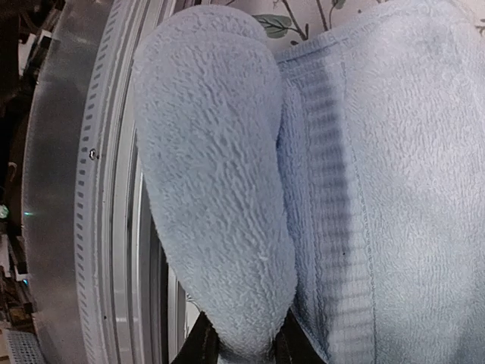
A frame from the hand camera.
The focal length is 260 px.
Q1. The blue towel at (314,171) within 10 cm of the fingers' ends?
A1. yes

